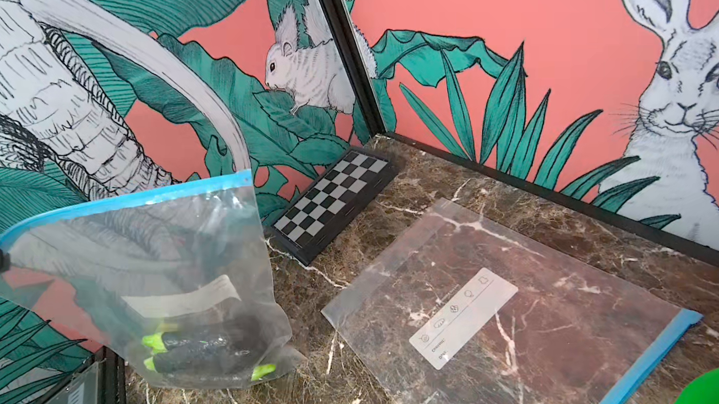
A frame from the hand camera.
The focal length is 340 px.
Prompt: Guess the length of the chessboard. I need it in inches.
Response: 9.7

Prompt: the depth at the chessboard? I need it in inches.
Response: 25.7

